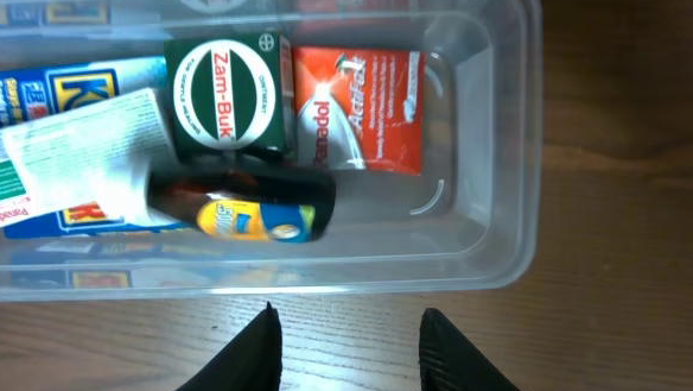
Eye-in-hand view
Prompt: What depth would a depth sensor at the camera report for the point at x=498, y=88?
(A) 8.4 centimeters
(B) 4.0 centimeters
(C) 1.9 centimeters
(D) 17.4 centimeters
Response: D

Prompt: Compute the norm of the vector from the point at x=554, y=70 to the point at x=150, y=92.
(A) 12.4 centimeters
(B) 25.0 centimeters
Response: B

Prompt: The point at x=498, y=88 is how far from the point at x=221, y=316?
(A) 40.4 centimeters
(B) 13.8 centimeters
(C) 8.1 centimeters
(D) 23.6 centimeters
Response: D

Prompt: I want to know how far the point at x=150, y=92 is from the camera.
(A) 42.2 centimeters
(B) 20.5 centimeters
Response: B

